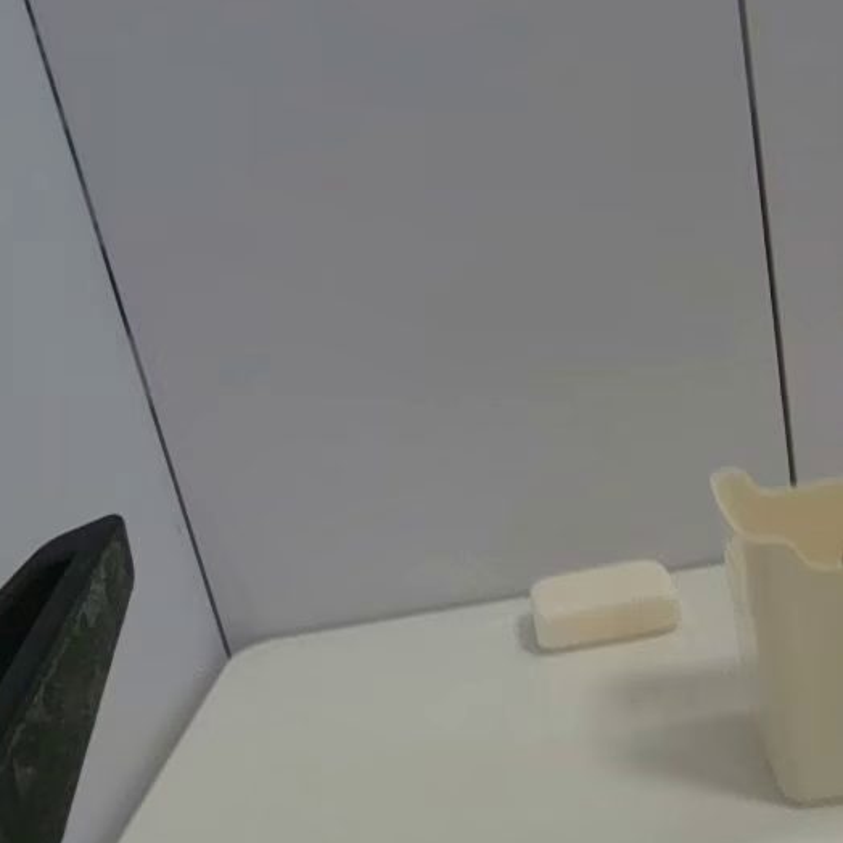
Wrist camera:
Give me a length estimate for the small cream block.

8.8 cm

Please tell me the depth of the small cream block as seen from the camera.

62.2 cm

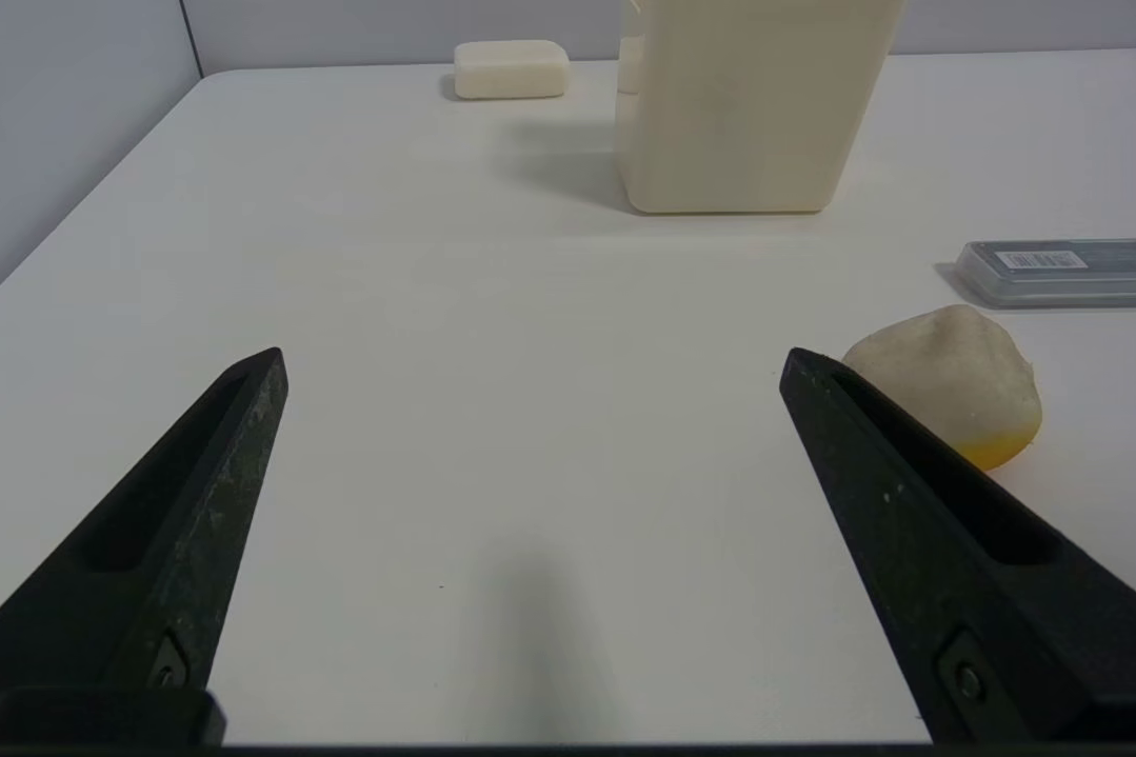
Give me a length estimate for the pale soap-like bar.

8.5 cm

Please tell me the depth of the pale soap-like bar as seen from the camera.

50.0 cm

